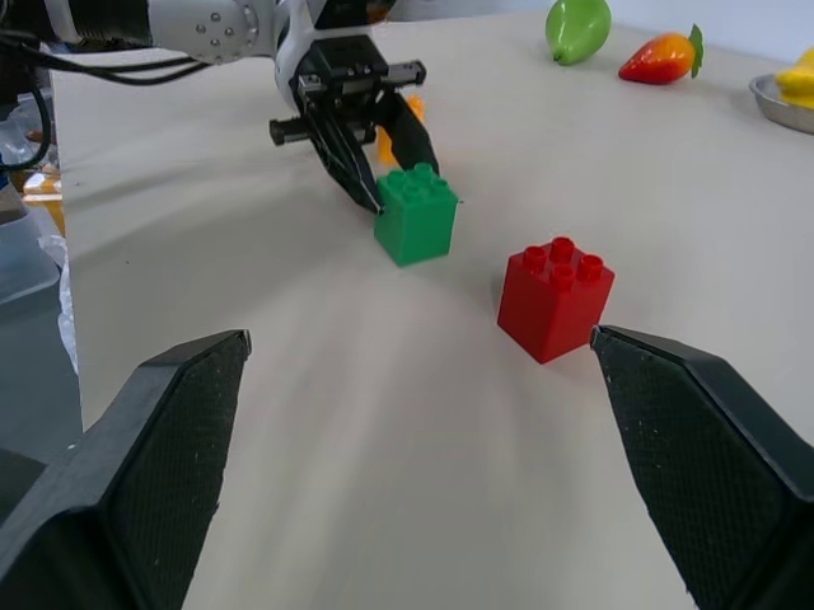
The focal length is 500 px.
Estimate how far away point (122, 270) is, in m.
0.27
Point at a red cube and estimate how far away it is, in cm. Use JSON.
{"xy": [553, 298], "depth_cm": 19.6}
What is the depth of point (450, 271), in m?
0.27
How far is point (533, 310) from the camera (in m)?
0.21
